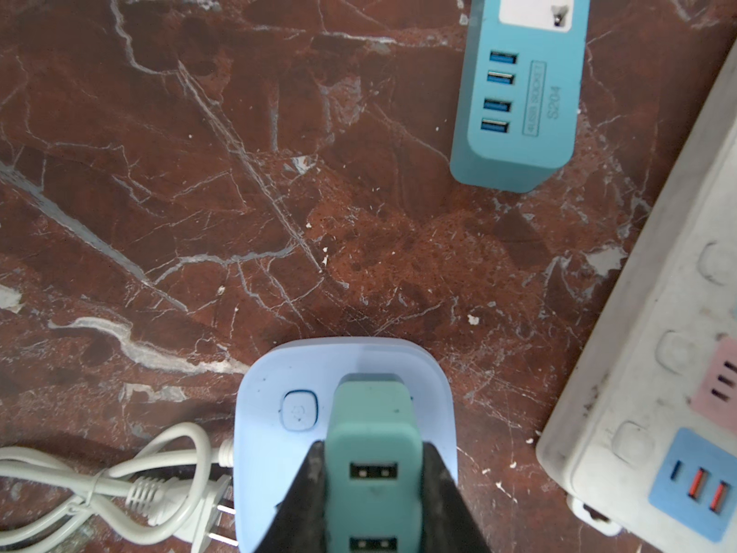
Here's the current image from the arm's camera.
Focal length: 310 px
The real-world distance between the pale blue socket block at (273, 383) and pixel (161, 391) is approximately 0.080 m.
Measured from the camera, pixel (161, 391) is 0.169 m away.
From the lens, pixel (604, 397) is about 0.138 m away.
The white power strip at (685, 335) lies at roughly 0.137 m from the camera.
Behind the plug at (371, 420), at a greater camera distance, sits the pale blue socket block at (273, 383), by 0.054 m.
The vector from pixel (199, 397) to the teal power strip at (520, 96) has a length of 0.214 m.
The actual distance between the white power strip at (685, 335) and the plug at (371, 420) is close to 0.149 m.
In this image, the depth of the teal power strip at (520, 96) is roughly 0.145 m.
